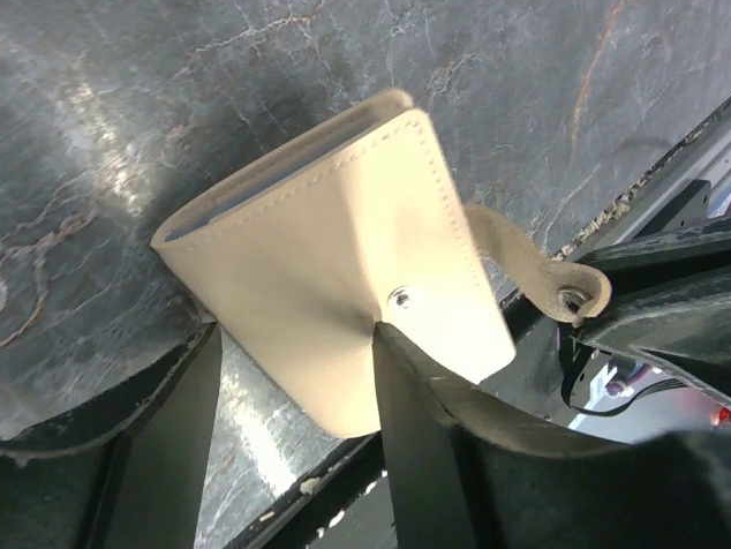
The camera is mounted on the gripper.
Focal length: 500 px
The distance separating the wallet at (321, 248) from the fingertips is 3.5 cm.
